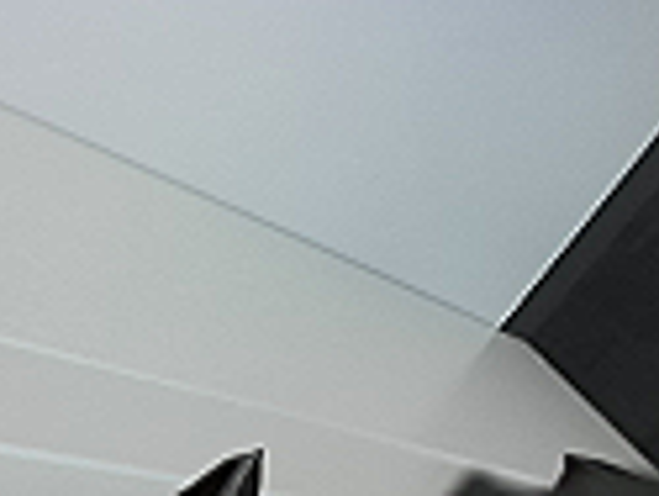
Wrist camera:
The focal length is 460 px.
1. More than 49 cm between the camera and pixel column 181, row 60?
yep
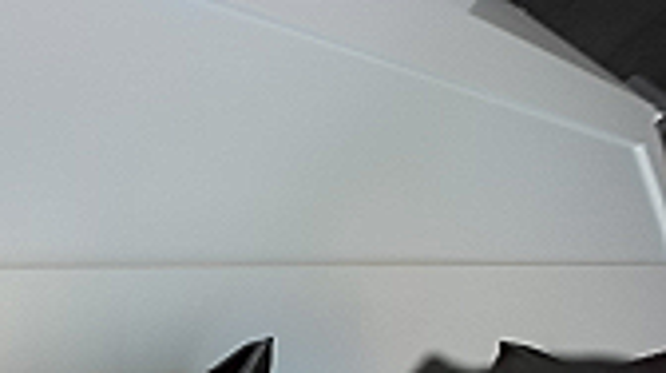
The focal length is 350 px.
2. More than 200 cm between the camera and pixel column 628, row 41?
nope
